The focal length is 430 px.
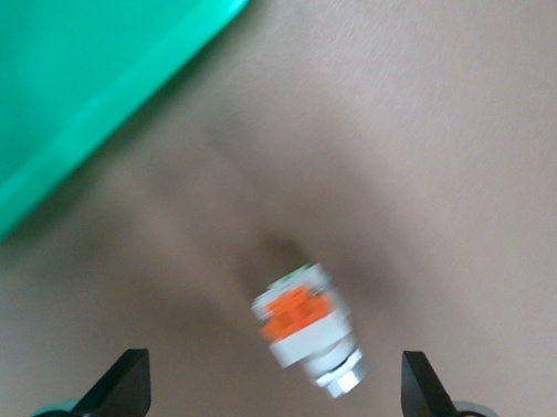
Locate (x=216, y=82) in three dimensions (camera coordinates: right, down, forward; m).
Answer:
(-0.031, -0.064, 0.218)

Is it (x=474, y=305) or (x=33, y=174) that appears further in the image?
(x=474, y=305)

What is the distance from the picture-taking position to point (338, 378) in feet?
0.736

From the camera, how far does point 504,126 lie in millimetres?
208

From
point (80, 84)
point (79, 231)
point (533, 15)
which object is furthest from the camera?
point (79, 231)

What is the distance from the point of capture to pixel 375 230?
228mm

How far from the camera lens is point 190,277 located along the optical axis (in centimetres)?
24.6

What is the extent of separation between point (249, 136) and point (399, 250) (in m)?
0.101

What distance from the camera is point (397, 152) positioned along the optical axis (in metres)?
0.217

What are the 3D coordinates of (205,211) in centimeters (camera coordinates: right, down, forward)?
(-4.0, 0.1, 23.6)

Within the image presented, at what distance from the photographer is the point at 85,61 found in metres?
0.222

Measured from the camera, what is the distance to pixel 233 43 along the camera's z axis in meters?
0.213

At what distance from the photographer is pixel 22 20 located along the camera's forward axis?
0.221 m

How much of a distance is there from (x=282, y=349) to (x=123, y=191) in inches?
4.72

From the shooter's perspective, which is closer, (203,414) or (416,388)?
(416,388)

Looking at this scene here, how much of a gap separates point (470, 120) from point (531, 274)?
91 millimetres

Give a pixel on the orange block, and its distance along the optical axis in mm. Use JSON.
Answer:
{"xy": [306, 328], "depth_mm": 217}

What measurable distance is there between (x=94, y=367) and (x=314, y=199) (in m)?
0.170
